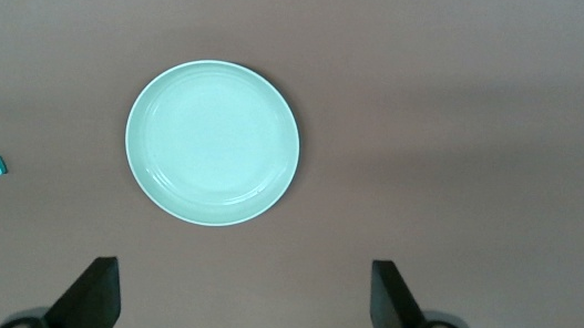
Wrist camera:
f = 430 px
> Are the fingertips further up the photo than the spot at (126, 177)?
No
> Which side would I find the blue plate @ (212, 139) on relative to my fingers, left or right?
Left
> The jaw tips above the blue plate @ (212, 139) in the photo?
No
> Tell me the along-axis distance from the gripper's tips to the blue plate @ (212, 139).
Around 34.6 cm
